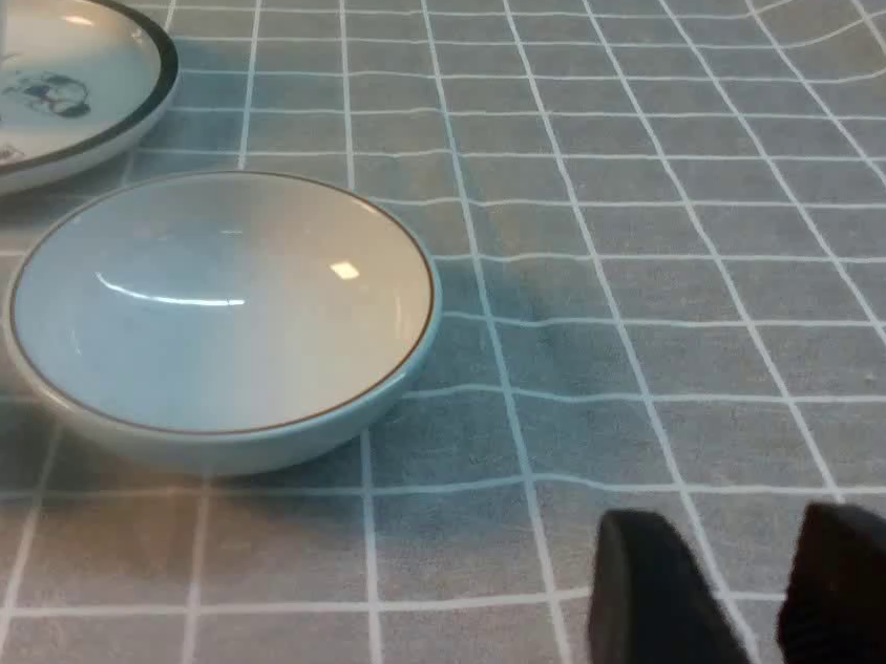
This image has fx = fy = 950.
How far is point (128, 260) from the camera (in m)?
0.321
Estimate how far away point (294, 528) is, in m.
0.262
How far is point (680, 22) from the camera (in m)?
0.516
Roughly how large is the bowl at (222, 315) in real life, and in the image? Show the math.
Real span ~ 12.6 cm
Opposite edges: (4, 323), (440, 323)
Apparent span = 440 - 4 = 436 px
